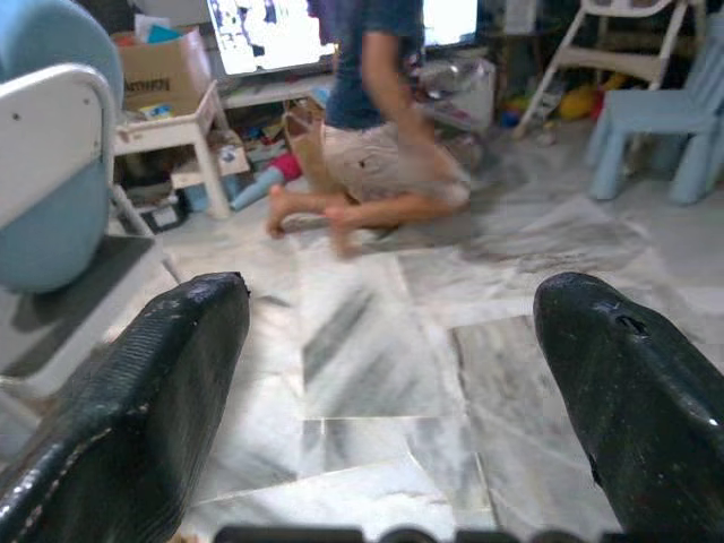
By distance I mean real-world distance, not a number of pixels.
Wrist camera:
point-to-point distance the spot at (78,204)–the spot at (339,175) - 27 in
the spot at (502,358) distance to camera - 42 in
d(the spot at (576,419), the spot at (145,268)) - 37 in
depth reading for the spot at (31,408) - 27 in
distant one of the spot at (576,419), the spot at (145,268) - the spot at (145,268)
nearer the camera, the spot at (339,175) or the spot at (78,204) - the spot at (78,204)
